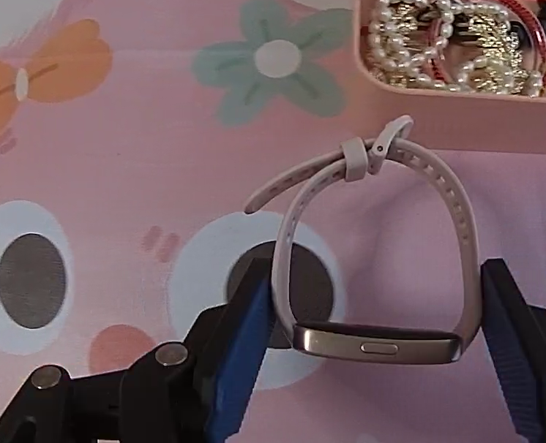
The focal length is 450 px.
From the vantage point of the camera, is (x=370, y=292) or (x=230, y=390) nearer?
(x=230, y=390)

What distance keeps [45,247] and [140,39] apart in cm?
11.0

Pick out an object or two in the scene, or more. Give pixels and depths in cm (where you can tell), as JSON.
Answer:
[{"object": "flat printed tabletop cover", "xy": [113, 139], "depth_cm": 19.6}, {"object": "rectangular salmon-pink cardboard tray", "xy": [538, 131], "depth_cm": 15.5}, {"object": "red cord bracelet", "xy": [538, 33]}]

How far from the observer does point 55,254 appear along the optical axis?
0.18 meters

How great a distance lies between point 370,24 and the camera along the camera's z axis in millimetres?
174

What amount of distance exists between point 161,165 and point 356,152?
101 millimetres

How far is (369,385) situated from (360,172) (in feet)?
0.29

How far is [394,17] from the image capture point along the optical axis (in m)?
0.17

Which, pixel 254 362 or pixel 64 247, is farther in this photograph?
pixel 64 247

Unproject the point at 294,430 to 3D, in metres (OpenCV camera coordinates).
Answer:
(0.004, 0.081, 0.160)

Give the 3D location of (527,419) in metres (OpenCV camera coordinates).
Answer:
(0.046, 0.041, 0.072)

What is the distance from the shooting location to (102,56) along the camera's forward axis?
209mm

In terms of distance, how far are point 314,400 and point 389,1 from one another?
0.551 ft

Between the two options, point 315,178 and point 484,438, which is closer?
point 315,178

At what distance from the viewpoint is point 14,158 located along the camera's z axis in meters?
0.20

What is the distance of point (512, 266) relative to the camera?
166 millimetres

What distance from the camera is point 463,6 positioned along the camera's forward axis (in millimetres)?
167

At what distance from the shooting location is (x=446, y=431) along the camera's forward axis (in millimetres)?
153
